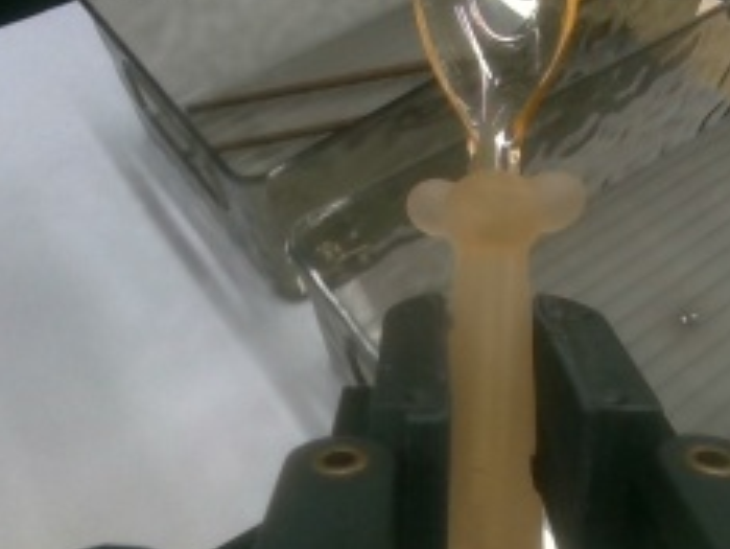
The distance from the camera to the spoon at (487, 243) comes out to 8.9 cm.
The direct distance between the surface at (402, 230) and the spoon at (487, 243) works out to 16.3 cm.
The camera depth at the surface at (681, 167) is 31.6 cm.
In camera coordinates, the surface at (672, 309) has a depth of 27.1 cm.
The range from the camera to the surface at (402, 230) is 25.1 cm.
